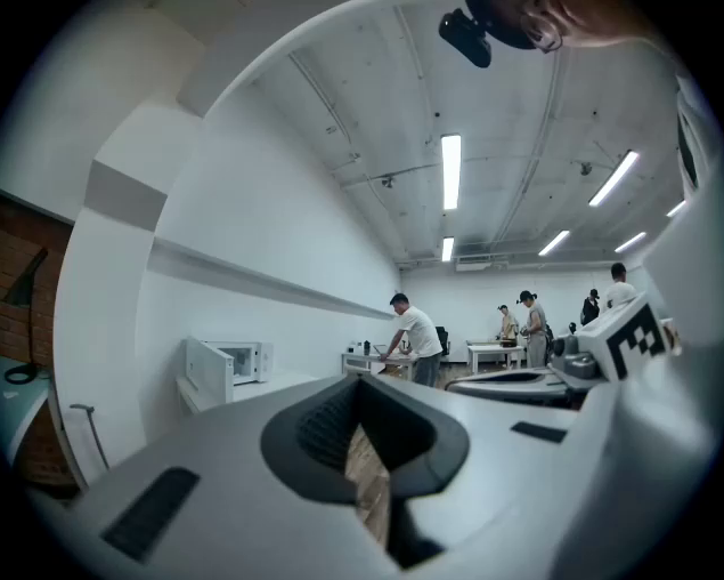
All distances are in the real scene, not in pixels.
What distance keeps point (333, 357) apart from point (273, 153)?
2.334 meters

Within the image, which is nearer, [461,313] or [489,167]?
[489,167]

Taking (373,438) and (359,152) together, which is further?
(359,152)

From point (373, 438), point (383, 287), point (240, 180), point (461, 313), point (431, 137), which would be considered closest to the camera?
point (373, 438)

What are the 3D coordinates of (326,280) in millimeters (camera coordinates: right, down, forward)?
(-388, -107, 1860)

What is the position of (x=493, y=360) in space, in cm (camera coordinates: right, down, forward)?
(363.0, 194.9, 389.7)

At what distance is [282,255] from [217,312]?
64.7cm

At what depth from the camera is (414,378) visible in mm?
1896

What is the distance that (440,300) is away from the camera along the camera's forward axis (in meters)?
4.894

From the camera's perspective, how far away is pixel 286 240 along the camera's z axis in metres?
1.351

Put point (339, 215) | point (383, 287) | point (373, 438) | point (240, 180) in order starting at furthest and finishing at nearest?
point (383, 287), point (339, 215), point (240, 180), point (373, 438)

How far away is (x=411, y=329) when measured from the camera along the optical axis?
75.71 inches

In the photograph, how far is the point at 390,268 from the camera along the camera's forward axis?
14.704 feet

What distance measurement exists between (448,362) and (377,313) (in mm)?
2711

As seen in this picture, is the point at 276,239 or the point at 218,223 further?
the point at 276,239

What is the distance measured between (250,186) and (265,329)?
1110 mm

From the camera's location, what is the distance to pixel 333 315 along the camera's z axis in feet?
7.379

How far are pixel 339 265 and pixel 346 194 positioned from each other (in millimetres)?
1159

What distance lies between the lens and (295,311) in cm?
163.4

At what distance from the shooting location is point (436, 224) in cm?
318.0

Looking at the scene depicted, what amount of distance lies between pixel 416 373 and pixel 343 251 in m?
1.799

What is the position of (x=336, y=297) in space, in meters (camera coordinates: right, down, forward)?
(-0.301, 0.089, 2.042)

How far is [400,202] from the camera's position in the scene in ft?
8.671
